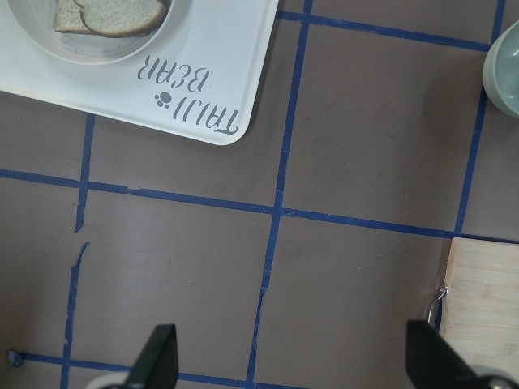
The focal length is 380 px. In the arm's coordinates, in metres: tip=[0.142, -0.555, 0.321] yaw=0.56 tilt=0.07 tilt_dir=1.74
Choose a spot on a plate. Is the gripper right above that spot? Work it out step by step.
Plate: at (82, 49)
Where the gripper would land: (264, 228)
Offset right in the image ≈ -0.214 m
Offset up in the image ≈ 0.227 m
Image right, in the arm's axes = (cos(yaw), sin(yaw)) = (cos(0.56), sin(0.56)) = (0.847, 0.531)
Image up, in the arm's axes = (-sin(yaw), cos(yaw)) = (-0.531, 0.847)
Move = offset right × image right + offset up × image up = -0.214 × (0.847, 0.531) + 0.227 × (-0.531, 0.847) = (-0.302, 0.079) m
New position = tip + move = (0.142, -0.555) + (-0.302, 0.079) = (-0.160, -0.476) m
Distance to move = √((-0.302)² + 0.079²) = 0.312 m
Lined up (within 0.02 m)? 0.312 ≥ 0.02, so no
